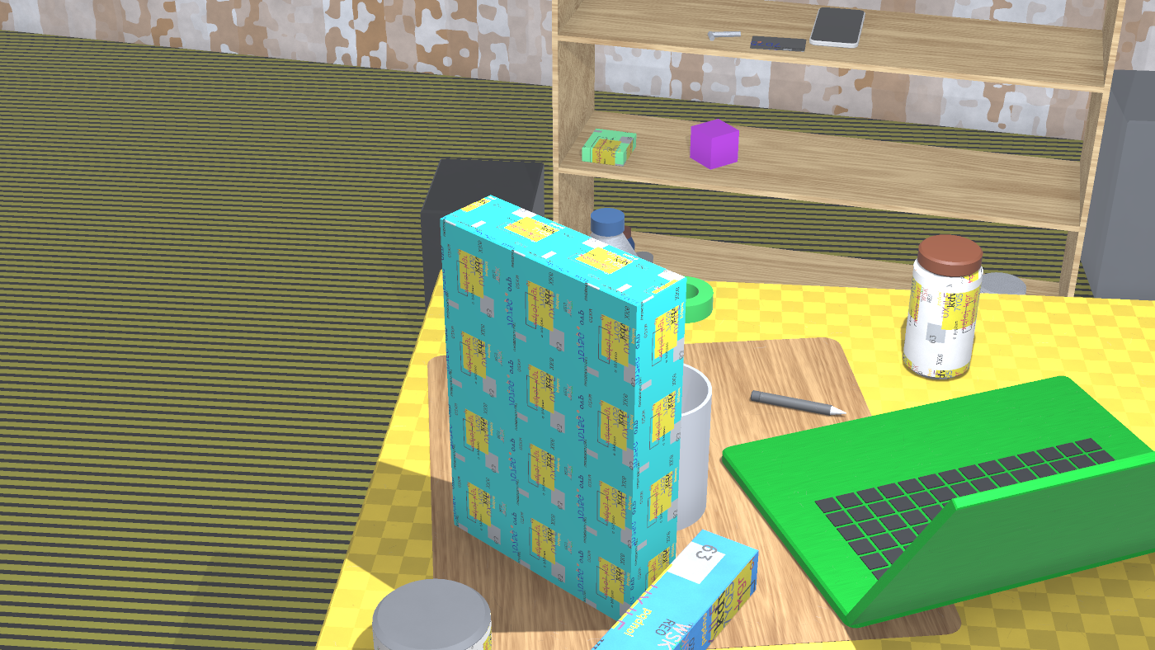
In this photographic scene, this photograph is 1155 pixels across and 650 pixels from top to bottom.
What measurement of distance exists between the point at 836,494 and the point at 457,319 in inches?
13.95

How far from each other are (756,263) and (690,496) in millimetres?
1704

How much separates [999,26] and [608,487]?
1766 millimetres

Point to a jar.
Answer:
[943, 307]

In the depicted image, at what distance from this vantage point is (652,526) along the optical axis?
1202 millimetres

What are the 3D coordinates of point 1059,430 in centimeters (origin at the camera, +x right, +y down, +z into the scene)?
(41.5, 9.1, 143.2)

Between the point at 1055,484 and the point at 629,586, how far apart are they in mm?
317

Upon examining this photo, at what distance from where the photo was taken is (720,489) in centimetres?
137.9

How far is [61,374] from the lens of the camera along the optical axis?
3.123m

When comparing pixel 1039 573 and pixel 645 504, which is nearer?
pixel 645 504

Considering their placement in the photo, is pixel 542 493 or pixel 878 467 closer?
pixel 542 493

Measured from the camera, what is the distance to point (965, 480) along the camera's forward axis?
53.95 inches

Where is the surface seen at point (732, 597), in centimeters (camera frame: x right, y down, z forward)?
(11.4, 20.1, 122.7)

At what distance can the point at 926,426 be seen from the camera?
143.9cm

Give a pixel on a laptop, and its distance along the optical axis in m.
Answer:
(937, 457), 1.399 m

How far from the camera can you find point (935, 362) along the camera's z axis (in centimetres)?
151.1

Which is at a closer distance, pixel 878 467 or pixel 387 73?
pixel 878 467

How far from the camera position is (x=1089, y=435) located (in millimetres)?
1427

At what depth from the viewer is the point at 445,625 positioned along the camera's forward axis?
1181mm
